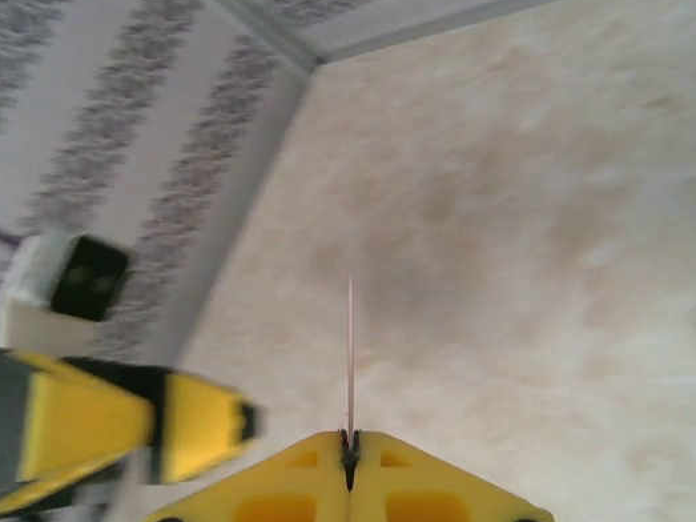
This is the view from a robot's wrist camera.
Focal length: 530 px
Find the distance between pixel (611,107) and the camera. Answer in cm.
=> 36.0 cm
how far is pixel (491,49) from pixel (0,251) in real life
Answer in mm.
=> 599 mm
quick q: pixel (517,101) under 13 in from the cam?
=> no
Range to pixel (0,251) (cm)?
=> 62.7 cm
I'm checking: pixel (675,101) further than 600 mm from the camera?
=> no
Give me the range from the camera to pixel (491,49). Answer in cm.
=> 48.1 cm
